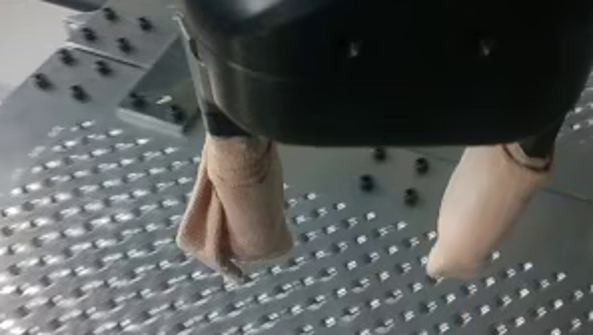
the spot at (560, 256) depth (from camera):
14.4 inches
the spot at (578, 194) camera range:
15.9 inches
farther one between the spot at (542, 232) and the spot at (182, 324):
the spot at (542, 232)
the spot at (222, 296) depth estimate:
13.3 inches
